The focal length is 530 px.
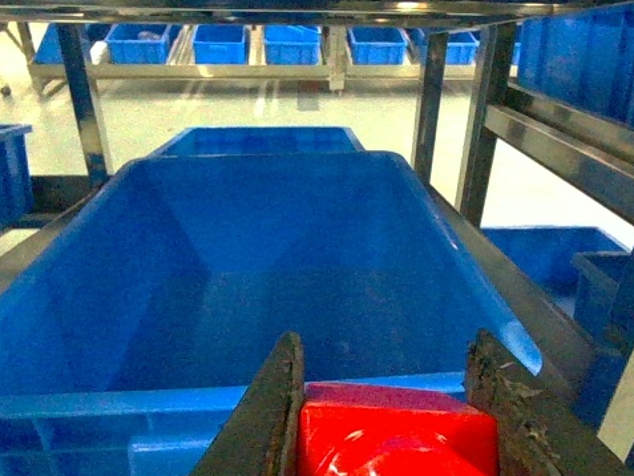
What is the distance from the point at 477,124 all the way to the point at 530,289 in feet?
1.684

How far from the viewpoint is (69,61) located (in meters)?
0.988

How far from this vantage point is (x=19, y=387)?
346 millimetres

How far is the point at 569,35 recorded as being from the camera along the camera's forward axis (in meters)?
0.850

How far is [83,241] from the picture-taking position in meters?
0.465

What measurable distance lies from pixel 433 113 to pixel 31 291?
859mm

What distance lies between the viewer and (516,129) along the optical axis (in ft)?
2.971

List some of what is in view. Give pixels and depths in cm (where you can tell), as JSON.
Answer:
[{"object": "shelf", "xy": [492, 124], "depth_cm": 99.2}, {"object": "red block", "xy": [395, 464], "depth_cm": 6.9}, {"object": "large dark blue crate", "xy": [235, 258]}]

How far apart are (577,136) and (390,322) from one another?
1.399 feet

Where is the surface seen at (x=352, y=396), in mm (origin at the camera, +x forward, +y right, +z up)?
(84, 6, -25)

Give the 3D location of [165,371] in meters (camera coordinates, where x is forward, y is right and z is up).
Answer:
(0.549, -0.153, -0.136)

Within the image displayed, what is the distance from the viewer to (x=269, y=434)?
70mm

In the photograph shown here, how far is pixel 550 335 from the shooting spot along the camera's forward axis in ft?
1.769

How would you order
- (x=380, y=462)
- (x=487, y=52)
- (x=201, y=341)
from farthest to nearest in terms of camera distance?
(x=487, y=52) > (x=201, y=341) > (x=380, y=462)

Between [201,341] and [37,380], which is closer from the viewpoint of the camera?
[37,380]

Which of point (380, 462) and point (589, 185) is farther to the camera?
point (589, 185)

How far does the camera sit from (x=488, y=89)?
99.3 cm

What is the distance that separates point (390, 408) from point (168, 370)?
0.512 meters
